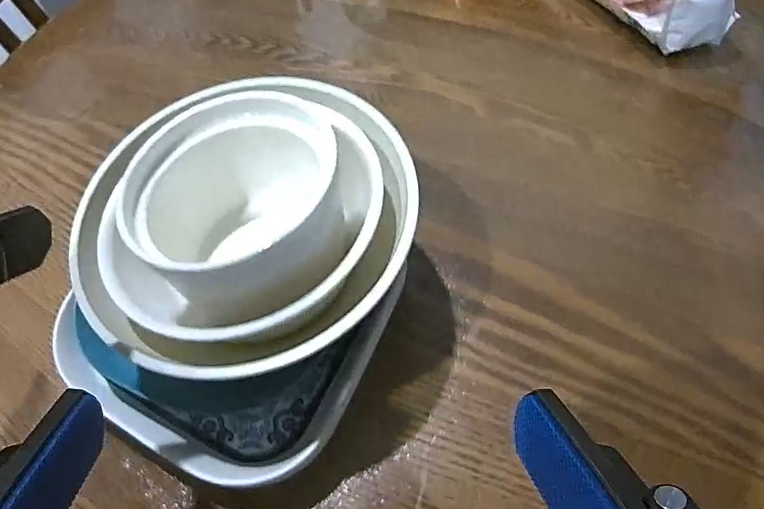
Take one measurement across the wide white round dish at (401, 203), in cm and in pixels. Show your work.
True size ≈ 13.9 cm
Edges: (80, 309), (406, 147)
Size in the image = sqrt((406 - 80)^2 + (309 - 147)^2) = 364 px
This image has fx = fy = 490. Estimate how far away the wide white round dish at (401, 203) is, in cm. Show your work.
Distance from the camera = focal length * true size / size in the image = 490 * 13.9 / 364 = 18.7 cm
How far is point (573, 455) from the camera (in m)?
0.081
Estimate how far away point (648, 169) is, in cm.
24.6
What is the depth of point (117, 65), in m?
0.399
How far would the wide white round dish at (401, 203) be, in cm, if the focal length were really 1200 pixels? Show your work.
Distance from the camera = focal length * true size / size in the image = 1200 * 13.9 / 364 = 45.8 cm
